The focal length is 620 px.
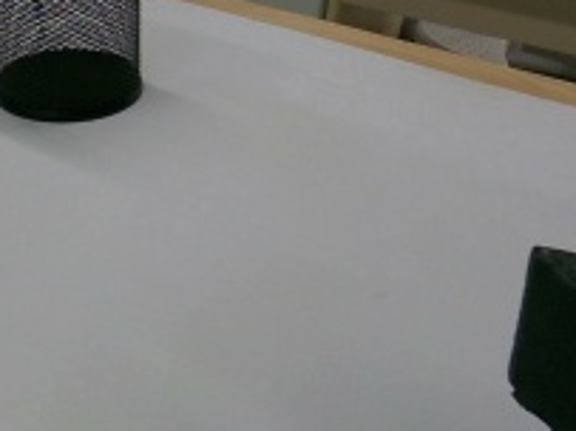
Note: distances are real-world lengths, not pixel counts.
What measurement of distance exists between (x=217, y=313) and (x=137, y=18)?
0.18 metres

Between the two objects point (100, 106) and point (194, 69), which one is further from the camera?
point (194, 69)

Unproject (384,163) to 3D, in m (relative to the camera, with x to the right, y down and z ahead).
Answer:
(0.046, -0.026, 0.315)

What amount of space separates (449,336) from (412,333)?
0.01m

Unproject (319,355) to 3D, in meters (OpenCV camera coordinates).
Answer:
(0.010, 0.046, 0.205)

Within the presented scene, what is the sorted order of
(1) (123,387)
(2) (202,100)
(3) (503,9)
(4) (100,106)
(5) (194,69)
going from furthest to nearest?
1. (3) (503,9)
2. (5) (194,69)
3. (2) (202,100)
4. (4) (100,106)
5. (1) (123,387)

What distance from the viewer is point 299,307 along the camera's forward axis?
22.3cm

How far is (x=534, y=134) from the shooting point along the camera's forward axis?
358 millimetres

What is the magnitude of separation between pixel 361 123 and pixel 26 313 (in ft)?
0.69

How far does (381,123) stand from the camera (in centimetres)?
34.9

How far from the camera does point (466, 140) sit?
1.126ft

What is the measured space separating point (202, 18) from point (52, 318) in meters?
0.32

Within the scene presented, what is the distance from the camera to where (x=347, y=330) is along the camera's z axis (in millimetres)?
217

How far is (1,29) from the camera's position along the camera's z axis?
28.7cm

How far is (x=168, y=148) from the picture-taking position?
0.30m

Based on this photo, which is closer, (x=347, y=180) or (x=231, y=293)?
(x=231, y=293)

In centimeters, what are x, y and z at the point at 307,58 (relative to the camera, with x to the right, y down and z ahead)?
(1.1, -10.3, 41.3)

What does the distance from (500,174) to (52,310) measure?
0.727ft

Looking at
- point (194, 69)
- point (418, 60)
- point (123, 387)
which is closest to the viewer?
point (123, 387)

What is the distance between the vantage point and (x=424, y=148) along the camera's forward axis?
33.0cm

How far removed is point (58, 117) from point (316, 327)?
0.591 feet

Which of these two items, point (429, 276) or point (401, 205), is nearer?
point (429, 276)

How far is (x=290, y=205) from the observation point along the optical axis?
10.80 inches
